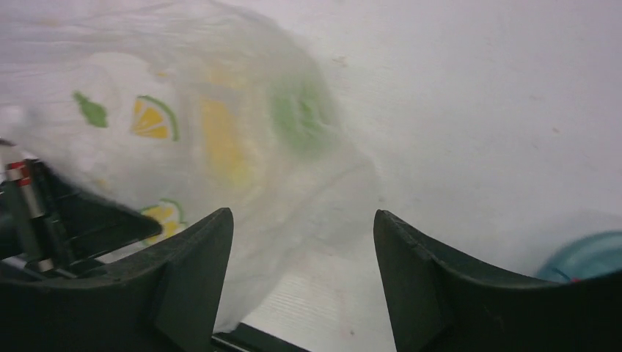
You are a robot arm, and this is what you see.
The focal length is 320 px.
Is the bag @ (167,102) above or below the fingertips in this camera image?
Above

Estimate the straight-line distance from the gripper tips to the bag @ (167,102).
About 36.6 centimeters

